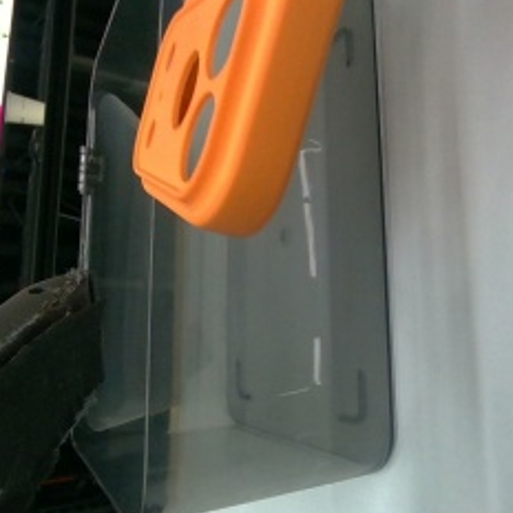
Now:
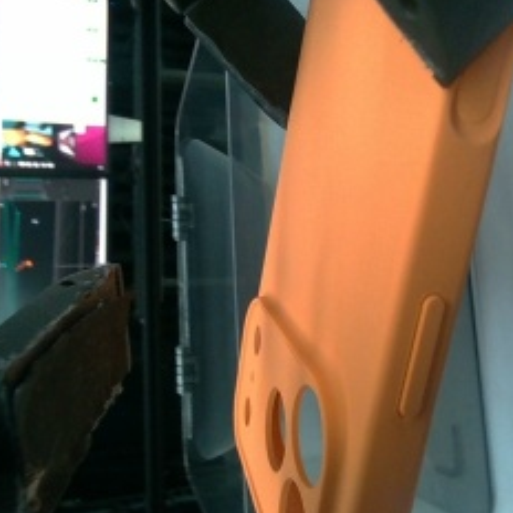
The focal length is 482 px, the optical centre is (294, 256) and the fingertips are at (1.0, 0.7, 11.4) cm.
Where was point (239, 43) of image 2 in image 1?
out of view
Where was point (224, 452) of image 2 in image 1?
[113, 426]
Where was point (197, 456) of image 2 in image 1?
[85, 428]
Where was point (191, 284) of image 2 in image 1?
[93, 239]
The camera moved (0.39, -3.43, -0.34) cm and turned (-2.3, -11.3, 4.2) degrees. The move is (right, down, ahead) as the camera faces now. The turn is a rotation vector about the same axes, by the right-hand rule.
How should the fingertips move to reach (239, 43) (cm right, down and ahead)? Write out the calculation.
Same point in image 1: out of view, so can't triangulate
Depth by eye ≈ 11.3 cm
Right of the camera = (x - centre x) * depth / focal length = (239 - 294) * 11.3 / 482 = -1.3 cm
Down from the camera = (y - centre y) * depth / focal length = (43 - 256) * 11.3 / 482 = -5.0 cm
From the fingertips = (right, down, depth) - fingertips = (-1.3, -5.0, 11.3) - (1.0, 0.7, 11.4) = (-2.3, -5.7, -0.1) cm
Between the fingers? no
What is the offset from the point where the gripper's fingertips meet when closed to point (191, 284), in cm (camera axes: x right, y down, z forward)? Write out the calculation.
Same point in image 1: (93, 239)
Lens distortion: small
Without the rotation = (93, 239) rotated by (2.3, 11.3, -4.2) degrees = (196, 232)
Shift in y = 232 - 284 = -52 px
Pixels from centre = 232 - 256 = -24 px
Depth = (focal length * move down - pixels from centre * move ahead) / shift = (482 * (-3.43) - (-24) * (-0.34)) / (-52) = (-1653.26 - 8.16) / (-52) = -1661.42 / (-52) = 32.0 cm
Right of the camera = (x - centre x) * depth / focal length = (191 - 294) * 32.0 / 482 = -6.8 cm
Down from the camera = (y - centre y) * depth / focal length = (284 - 256) * 32.0 / 482 = 1.9 cm
From the fingertips = (right, down, depth) - fingertips = (-6.8, 1.9, 32.0) - (1.0, 0.7, 11.4) = (-7.8, 1.2, 20.6) cm
Between the fingers? no
